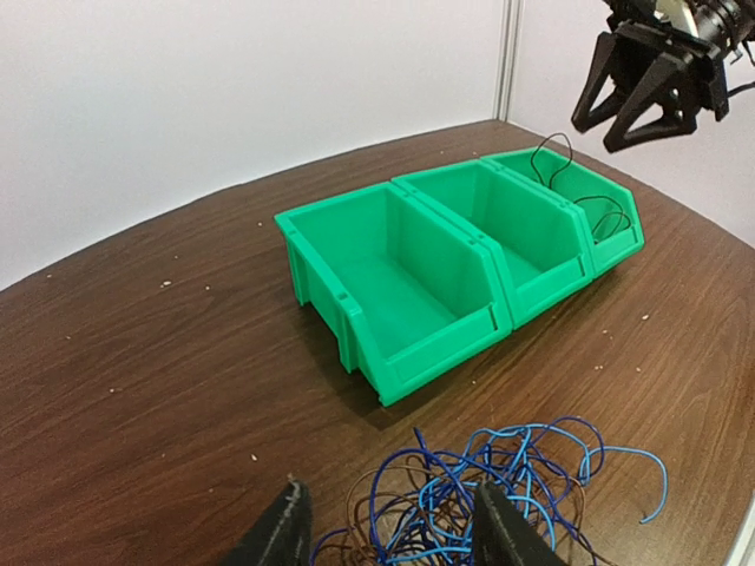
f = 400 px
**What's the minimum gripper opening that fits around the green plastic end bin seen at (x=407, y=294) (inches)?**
5.2

